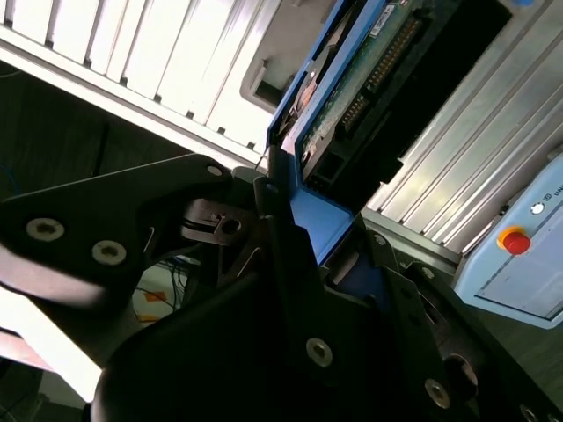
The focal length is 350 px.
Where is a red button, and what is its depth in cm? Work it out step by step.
Location: (516, 242)
Endpoints: (508, 234), (525, 251)
Span in the image = √((525 - 508)² + (251 - 234)²) = 24 px
Physical span ≈ 3.1 cm
Distance = focal length · physical span / span in the image = 350 · 3.1 / 24 = 45.2 cm
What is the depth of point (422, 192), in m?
0.468
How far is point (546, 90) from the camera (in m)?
0.402
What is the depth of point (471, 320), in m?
0.105
